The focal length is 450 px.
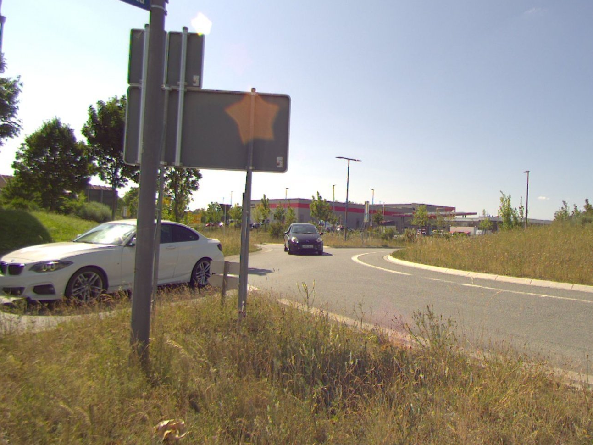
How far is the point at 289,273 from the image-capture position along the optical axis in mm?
12060

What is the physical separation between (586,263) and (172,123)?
12.4 metres

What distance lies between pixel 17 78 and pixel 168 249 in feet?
35.8

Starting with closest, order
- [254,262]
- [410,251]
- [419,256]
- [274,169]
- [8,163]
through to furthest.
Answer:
1. [274,169]
2. [254,262]
3. [419,256]
4. [410,251]
5. [8,163]

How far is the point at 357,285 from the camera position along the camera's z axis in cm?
972

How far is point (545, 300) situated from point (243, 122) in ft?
20.6

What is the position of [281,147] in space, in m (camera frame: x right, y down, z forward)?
(-0.17, -0.84, 5.33)

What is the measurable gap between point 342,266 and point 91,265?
25.1 feet

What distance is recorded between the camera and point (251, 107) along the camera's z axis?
17.5 ft

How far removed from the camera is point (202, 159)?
5.39m

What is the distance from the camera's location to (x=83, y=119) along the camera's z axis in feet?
92.0

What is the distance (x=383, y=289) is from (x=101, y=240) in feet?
18.2

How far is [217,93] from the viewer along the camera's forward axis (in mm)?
5414

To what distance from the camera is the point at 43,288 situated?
318 inches

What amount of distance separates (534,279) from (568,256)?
3.59 m

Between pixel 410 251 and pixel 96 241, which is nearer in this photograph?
pixel 96 241

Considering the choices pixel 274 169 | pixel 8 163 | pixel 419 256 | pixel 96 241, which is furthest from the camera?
pixel 8 163

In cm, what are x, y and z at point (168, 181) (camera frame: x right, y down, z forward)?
(-481, -148, 1754)

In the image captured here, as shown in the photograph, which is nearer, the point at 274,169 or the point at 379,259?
the point at 274,169

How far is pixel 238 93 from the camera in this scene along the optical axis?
540 centimetres

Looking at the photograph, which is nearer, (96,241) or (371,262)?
(96,241)

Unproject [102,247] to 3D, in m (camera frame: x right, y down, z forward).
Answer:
(-3.36, 0.41, 8.22)

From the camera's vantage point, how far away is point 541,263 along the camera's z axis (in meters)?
13.2
